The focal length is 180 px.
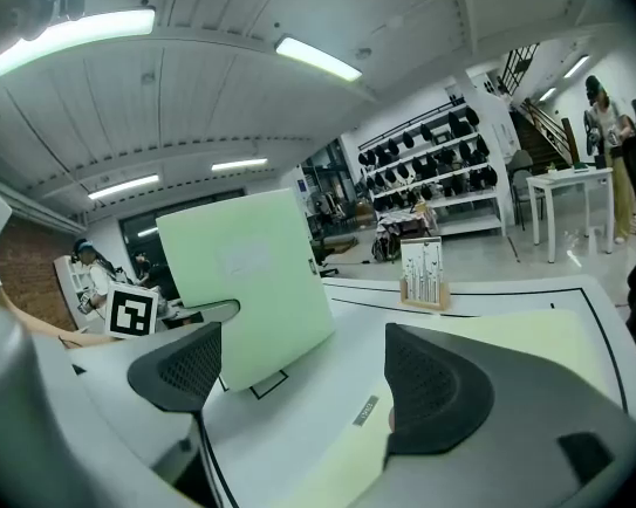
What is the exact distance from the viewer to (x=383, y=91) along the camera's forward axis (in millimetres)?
2509

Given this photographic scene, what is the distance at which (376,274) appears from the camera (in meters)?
2.408

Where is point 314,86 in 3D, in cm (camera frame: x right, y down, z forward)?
(-1.0, -245.1, 195.6)

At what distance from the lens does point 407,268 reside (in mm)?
384

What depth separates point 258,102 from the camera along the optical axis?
1.934 meters

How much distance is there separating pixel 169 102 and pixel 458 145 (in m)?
3.757

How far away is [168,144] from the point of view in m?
1.901

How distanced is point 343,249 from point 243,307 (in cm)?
381.7

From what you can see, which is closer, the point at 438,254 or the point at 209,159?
the point at 438,254

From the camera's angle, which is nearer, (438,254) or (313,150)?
(438,254)

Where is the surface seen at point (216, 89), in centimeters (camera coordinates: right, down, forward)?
(-118.3, -192.8, 138.5)

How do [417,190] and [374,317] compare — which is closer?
[374,317]

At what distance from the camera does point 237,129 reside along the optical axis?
7.850 ft

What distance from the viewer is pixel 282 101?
2101mm

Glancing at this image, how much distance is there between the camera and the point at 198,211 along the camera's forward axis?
0.244 m

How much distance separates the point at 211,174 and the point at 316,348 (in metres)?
4.734

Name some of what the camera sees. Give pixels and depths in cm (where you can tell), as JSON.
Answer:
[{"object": "folder", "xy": [541, 347]}, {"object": "stand", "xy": [424, 272], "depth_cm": 35.1}, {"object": "green box", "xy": [248, 277], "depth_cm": 28.8}]

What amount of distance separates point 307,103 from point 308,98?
0.128m
